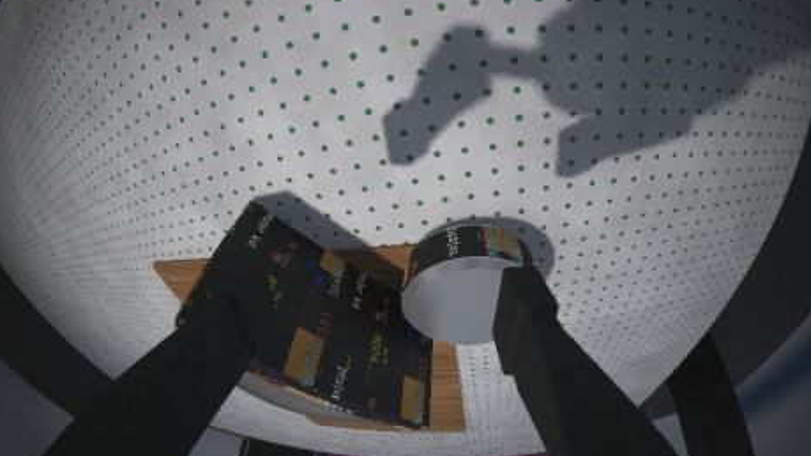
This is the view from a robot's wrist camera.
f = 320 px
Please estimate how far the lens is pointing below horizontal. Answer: approximately 50 deg
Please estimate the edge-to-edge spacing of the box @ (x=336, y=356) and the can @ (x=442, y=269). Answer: approximately 0.01 meters
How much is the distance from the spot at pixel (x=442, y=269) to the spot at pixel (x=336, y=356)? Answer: approximately 0.08 meters
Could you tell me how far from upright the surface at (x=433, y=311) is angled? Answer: approximately 90 deg
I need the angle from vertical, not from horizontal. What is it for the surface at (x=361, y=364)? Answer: approximately 0 deg
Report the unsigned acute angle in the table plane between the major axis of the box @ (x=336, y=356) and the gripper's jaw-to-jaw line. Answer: approximately 40 deg
